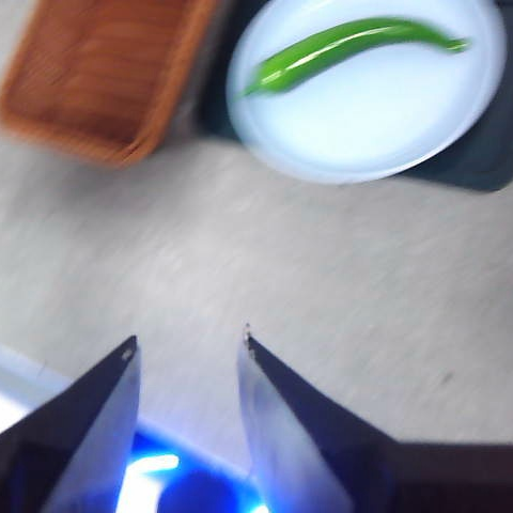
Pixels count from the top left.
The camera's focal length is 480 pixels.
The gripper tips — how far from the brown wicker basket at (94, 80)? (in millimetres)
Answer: 440 mm
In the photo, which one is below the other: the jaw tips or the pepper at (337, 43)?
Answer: the jaw tips
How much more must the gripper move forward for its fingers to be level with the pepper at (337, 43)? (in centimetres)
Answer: 31.0 cm
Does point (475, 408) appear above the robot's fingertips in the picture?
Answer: no
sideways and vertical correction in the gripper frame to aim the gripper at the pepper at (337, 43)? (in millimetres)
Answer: 119 mm right, 90 mm up
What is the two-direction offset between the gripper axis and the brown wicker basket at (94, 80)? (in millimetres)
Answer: 99 mm left, 60 mm up
